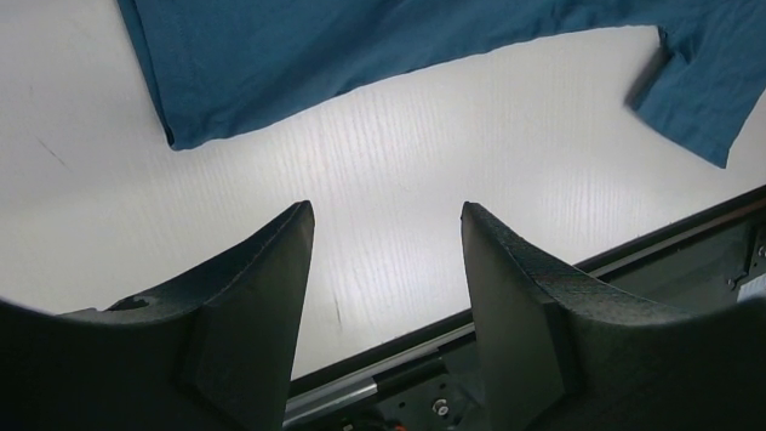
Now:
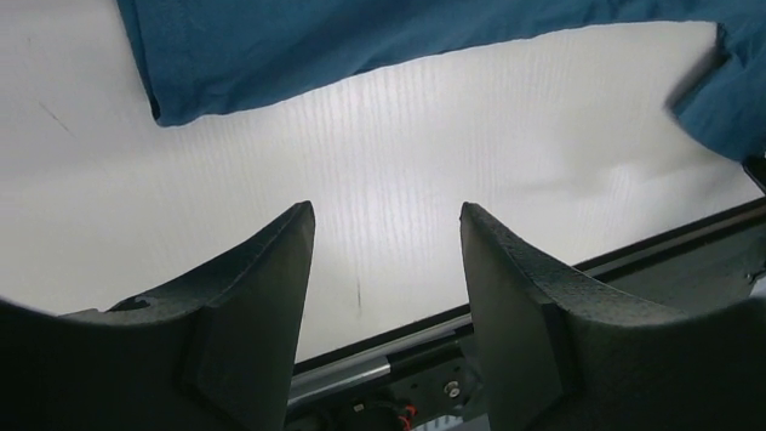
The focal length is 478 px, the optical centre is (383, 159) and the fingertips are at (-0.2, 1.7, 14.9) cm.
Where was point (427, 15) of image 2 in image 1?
[390, 40]
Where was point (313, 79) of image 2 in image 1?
[300, 102]
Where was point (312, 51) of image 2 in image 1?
[297, 79]
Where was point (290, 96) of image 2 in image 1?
[281, 118]
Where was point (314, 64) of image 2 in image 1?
[300, 90]
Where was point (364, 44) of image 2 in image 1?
[340, 69]
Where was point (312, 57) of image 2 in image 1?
[297, 84]
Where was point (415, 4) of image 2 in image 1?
[379, 32]
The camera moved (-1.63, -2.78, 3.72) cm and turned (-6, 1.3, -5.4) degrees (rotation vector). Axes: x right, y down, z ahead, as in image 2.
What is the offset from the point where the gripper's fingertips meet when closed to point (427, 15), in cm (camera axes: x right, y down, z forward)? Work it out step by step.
Same point in image 1: (390, 40)
Lens distortion: small
With the camera's turn undone = (390, 40) rotated by (6, -1.3, 5.4) degrees = (393, -14)
Disparity in x = 393 − 427 = -34 px
Pixels from centre = 393 − 383 = 10 px
Depth = (focal length × move right − pixels from centre × move ahead) / disparity = (478 × (-1.63) − 10 × 3.72) / (-34) = (-779.14 − 37.2) / (-34) = -816.34 / (-34) = 24.0 cm
Right of the camera = (x − centre x) × depth / focal length = (427 − 383) × 24.0 / 478 = 2.2 cm
Down from the camera = (y − centre y) × depth / focal length = (15 − 159) × 24.0 / 478 = -7.2 cm
From the fingertips = (right, down, depth) − fingertips = (2.2, -7.2, 24.0) − (-0.2, 1.7, 14.9) = (2.4, -8.9, 9.1) cm
Between the fingers? no
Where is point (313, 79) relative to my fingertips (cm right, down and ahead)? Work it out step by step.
Same point in image 1: (300, 102)
Lens distortion: small
With the camera's turn undone = (300, 102) rotated by (6, -1.3, 5.4) degrees = (295, 42)
Disparity in y = 42 − 79 = -37 px
Pixels from centre = 42 − 159 = -117 px
Depth = (focal length × move down − pixels from centre × move ahead) / disparity = (478 × (-2.78) − (-117) × 3.72) / (-37) = (-1328.84 − (-435.24)) / (-37) = -893.6 / (-37) = 24.2 cm
Right of the camera = (x − centre x) × depth / focal length = (313 − 383) × 24.2 / 478 = -3.5 cm
Down from the camera = (y − centre y) × depth / focal length = (79 − 159) × 24.2 / 478 = -4.1 cm
From the fingertips = (right, down, depth) − fingertips = (-3.5, -4.1, 24.2) − (-0.2, 1.7, 14.9) = (-3.3, -5.8, 9.3) cm
Between the fingers? no
